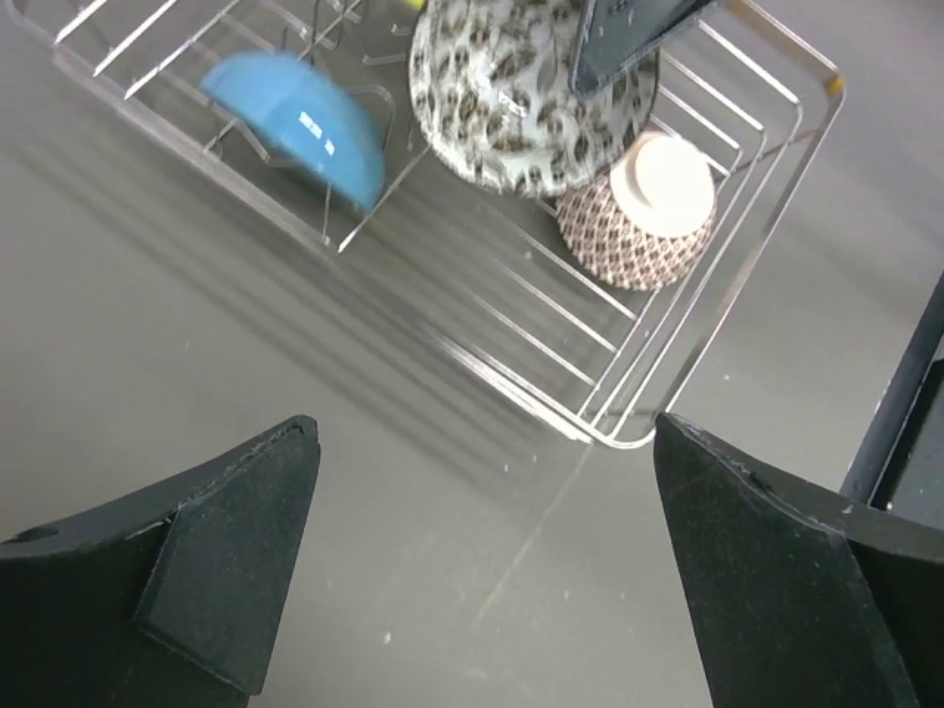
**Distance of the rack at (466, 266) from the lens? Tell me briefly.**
418 mm or so.

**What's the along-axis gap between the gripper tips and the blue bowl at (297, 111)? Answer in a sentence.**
The blue bowl is 209 mm ahead.

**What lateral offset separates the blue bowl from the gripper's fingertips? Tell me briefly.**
Roughly 99 mm left for the blue bowl.

